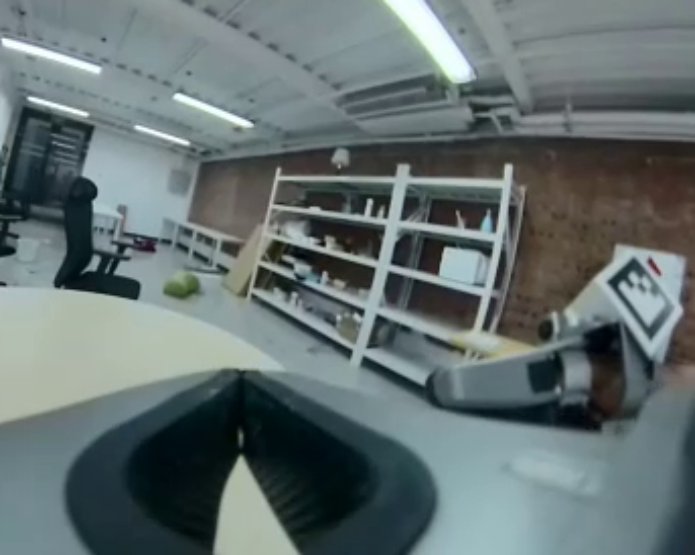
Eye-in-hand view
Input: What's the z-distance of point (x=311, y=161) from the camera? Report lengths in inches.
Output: 162.2
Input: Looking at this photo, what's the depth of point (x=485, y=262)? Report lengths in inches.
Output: 94.7
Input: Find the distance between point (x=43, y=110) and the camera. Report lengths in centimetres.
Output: 251.1
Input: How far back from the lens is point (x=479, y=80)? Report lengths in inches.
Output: 94.5
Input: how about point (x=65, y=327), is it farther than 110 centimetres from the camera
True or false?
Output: False.
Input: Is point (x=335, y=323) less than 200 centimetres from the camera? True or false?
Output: False.
